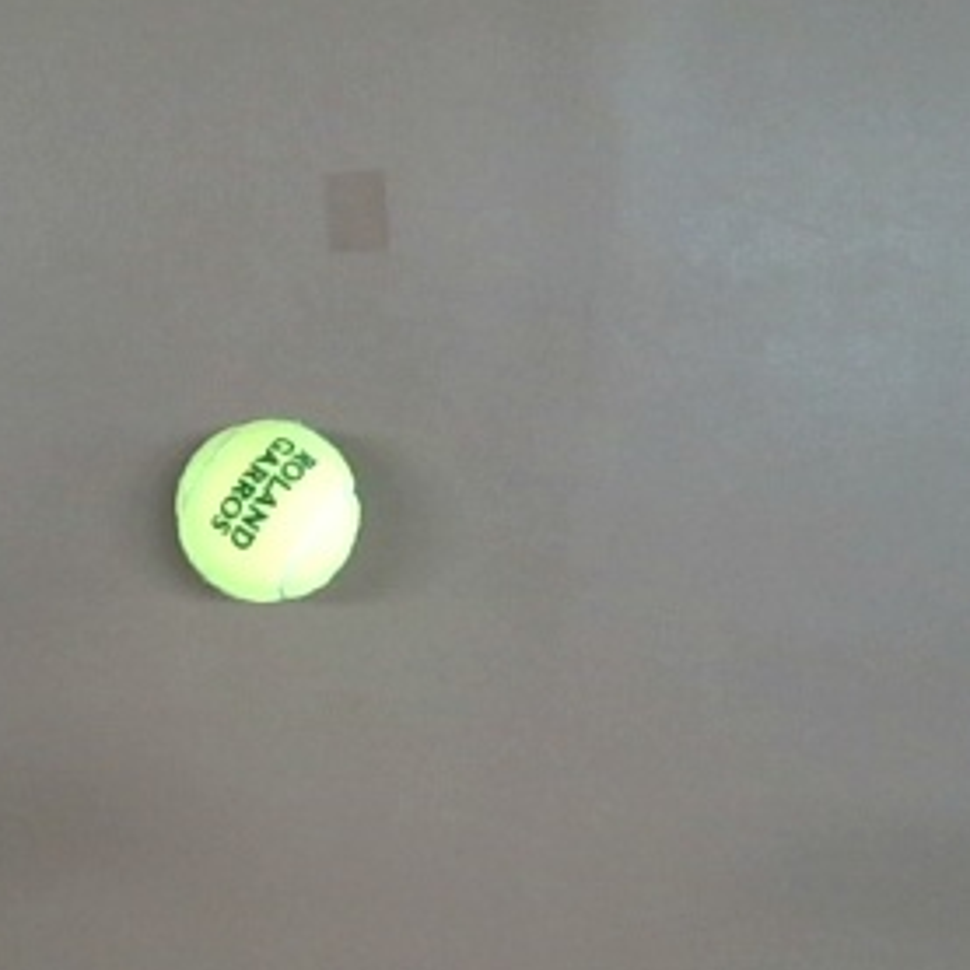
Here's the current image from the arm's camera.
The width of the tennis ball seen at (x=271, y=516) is seven centimetres.
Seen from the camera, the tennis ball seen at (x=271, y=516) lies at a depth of forty-eight centimetres.
